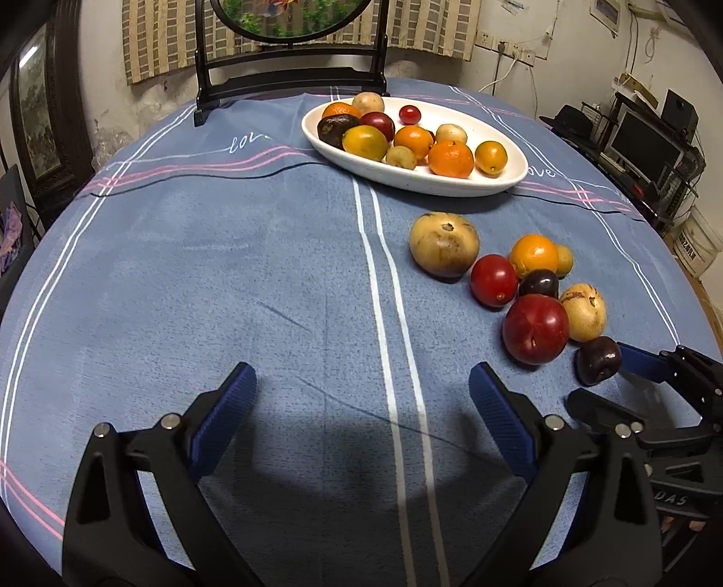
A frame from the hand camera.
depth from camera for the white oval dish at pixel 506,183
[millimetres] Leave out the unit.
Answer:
201
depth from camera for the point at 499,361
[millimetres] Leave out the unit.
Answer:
137
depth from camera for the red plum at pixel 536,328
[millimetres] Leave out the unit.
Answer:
116
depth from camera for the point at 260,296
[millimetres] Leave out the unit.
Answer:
152
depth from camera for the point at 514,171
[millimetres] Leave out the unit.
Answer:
246
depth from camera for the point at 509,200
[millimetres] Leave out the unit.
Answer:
241
